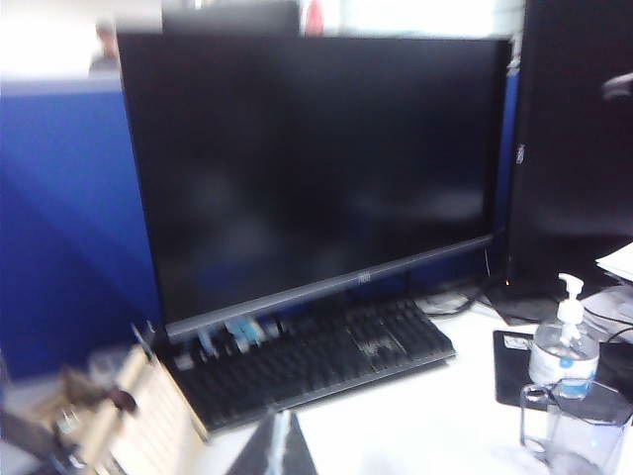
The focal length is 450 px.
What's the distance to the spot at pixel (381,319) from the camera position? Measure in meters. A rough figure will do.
0.76 m from the camera.
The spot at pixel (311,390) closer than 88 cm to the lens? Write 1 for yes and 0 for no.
1
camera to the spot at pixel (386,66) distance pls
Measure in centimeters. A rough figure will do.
It's about 65 cm away.
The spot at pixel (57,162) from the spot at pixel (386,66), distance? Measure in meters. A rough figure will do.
Estimated: 0.49 m.
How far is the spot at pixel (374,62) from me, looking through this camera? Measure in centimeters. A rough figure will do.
The spot at pixel (374,62) sits about 64 cm away.
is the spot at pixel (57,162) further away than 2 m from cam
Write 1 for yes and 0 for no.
0
